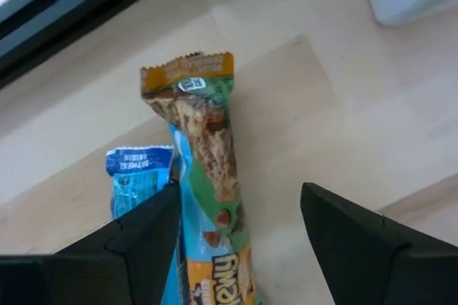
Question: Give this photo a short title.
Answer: Wrapped bars below a robot gripper

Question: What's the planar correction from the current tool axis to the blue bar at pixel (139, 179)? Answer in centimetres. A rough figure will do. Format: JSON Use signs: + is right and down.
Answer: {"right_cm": -5, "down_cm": 0}

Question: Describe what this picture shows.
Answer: Two wrapped bars, one multicoloured and one blue, lie on a pale wooden surface near the dark fingers of a gripper.

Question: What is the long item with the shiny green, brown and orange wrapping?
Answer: A wrapped snack bar

